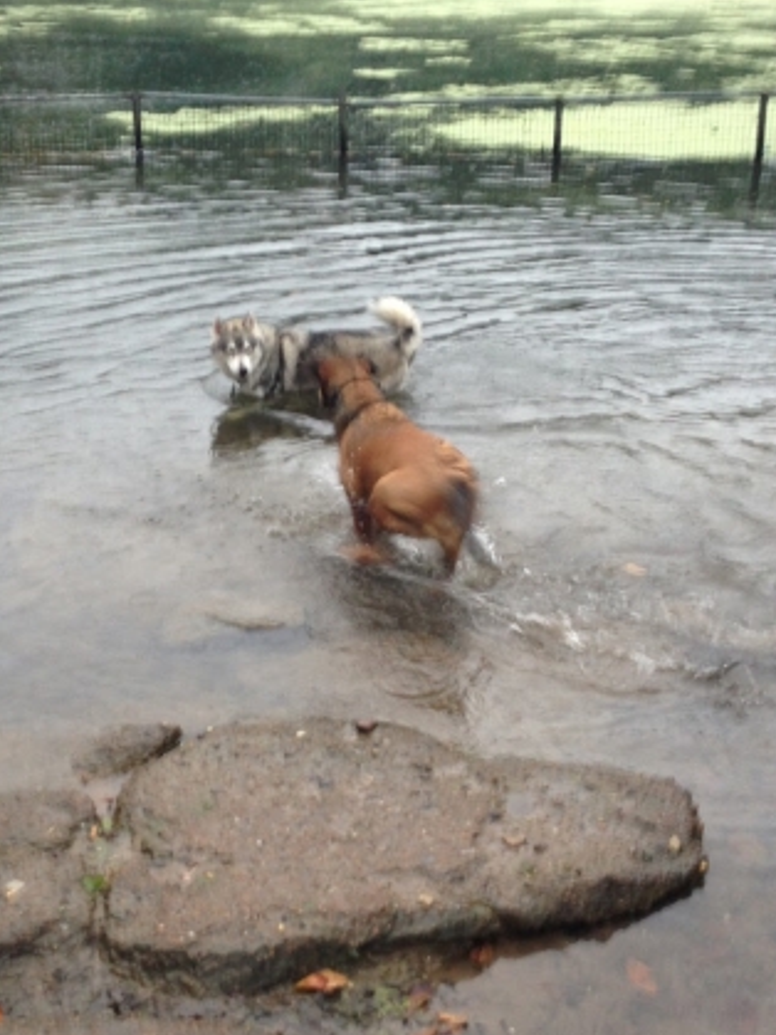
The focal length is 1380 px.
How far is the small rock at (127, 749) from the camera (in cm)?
479.3
